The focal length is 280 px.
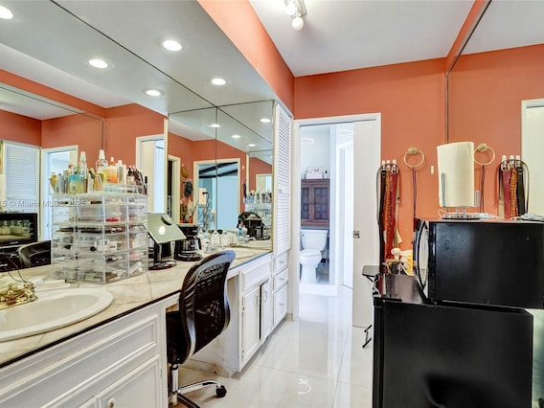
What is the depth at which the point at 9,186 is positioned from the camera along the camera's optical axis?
1226 millimetres

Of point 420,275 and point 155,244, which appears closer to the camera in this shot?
point 420,275

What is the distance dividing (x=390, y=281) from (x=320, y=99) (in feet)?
7.24

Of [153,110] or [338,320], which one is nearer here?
[153,110]

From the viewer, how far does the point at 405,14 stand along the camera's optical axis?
2128mm

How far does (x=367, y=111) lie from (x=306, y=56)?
83cm

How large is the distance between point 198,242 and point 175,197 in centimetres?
45

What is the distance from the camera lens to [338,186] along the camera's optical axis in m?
4.21

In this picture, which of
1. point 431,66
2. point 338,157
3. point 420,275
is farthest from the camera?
point 338,157

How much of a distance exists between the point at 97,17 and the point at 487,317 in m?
2.19

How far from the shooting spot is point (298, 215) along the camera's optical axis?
3.11 metres

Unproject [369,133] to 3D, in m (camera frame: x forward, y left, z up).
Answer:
(2.94, -1.02, 0.74)

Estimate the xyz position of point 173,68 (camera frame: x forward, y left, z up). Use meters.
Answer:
(1.96, 0.69, 0.96)

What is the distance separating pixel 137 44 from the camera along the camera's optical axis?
5.41 feet

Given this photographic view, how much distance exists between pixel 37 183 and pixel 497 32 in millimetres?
2849

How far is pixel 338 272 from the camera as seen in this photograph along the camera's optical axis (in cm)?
431

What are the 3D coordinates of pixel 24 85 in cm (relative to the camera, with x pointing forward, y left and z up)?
(130, 117, 56)

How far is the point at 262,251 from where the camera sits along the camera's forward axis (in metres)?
2.51

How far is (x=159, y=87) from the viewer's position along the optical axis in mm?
2098

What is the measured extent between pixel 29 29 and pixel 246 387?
240 cm

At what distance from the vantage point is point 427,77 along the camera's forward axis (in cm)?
275

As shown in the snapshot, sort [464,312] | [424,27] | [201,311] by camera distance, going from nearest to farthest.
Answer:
[464,312]
[201,311]
[424,27]

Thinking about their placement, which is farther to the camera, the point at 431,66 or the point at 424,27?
the point at 431,66
